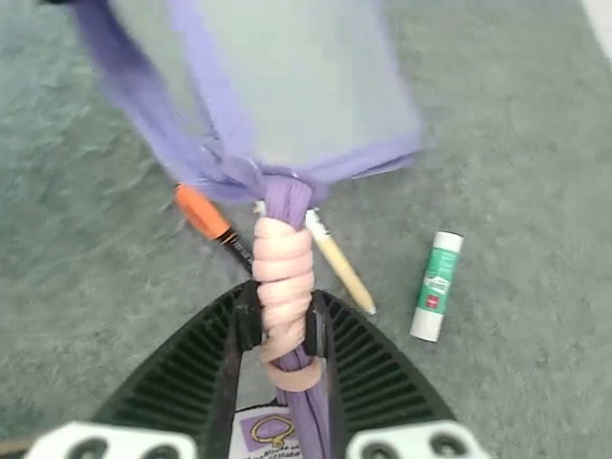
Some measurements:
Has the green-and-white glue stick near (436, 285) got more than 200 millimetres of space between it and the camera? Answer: Yep.
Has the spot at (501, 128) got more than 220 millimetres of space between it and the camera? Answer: Yep.
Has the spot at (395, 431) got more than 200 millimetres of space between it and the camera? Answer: Nope.
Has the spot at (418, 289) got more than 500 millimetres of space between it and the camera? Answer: Nope.
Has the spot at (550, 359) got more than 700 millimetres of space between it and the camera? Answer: Nope.
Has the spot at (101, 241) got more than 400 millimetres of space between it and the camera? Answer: Nope.
